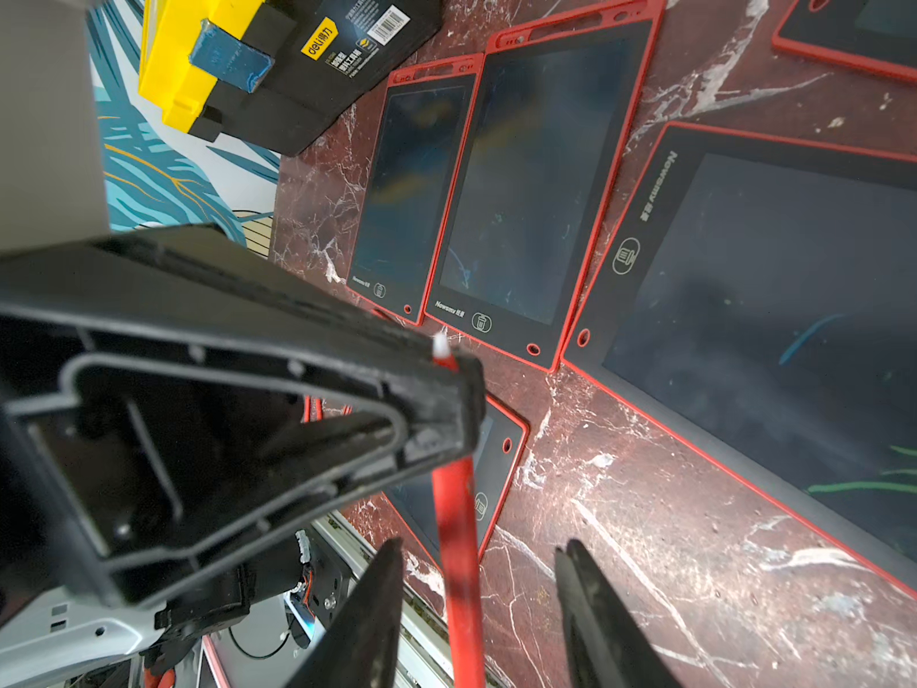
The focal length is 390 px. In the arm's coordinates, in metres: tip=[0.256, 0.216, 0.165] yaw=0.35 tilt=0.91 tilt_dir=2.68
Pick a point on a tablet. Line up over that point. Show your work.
Tablet: at (810, 313)
Where the gripper would land: (480, 559)
Error right in the image ≈ 0.066 m
Error up in the image ≈ 0.073 m
Image right, in the arm's axes = (cos(yaw), sin(yaw)) = (cos(0.35), sin(0.35)) = (0.939, 0.343)
Image up, in the arm's axes = (-sin(yaw), cos(yaw)) = (-0.343, 0.939)
Move = error right · image right + error up · image up = 0.066 · (0.939, 0.343) + 0.073 · (-0.343, 0.939) = (0.037, 0.091) m
New position = tip + move = (0.256, 0.216) + (0.037, 0.091) = (0.293, 0.307) m
Distance to move = √(0.037² + 0.091²) = 0.098 m
Lined up already (within 0.02 m)? 0.098 ≥ 0.02, so no
